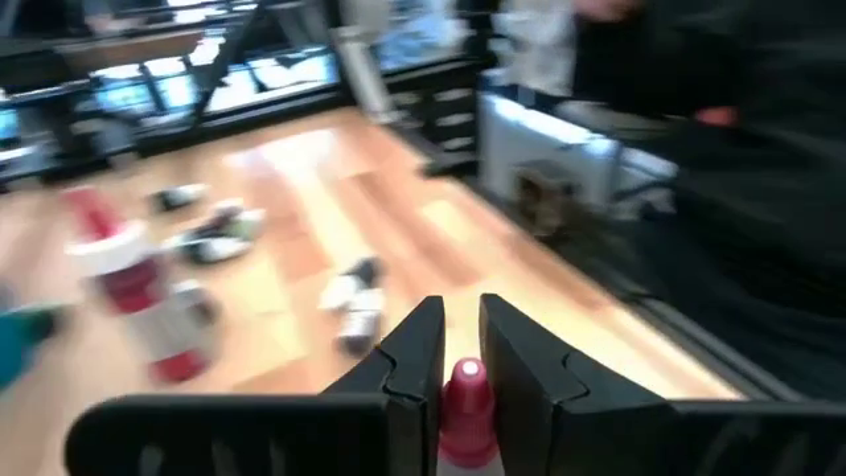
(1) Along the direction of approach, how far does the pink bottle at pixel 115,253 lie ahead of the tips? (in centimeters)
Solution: 9.1cm
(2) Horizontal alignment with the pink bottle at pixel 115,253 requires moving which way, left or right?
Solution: left
